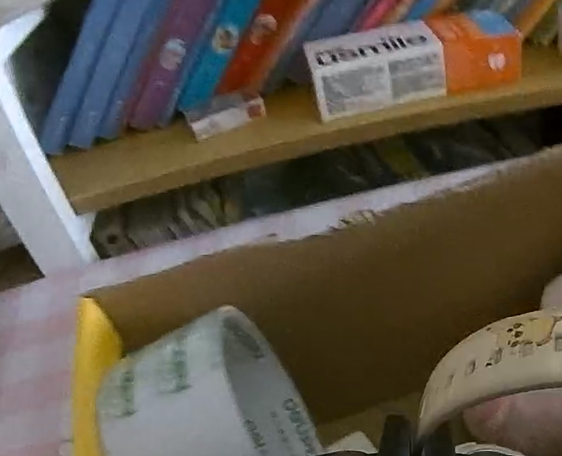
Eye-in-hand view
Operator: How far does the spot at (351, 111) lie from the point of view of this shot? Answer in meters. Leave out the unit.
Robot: 0.408
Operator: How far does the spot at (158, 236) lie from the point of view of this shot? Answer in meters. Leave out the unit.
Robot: 0.470
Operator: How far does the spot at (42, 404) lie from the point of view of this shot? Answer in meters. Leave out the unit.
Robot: 0.336
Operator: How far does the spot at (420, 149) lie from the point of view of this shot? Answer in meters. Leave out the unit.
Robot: 0.535
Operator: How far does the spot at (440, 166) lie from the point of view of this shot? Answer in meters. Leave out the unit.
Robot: 0.528
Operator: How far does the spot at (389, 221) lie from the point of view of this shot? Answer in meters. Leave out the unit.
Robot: 0.210
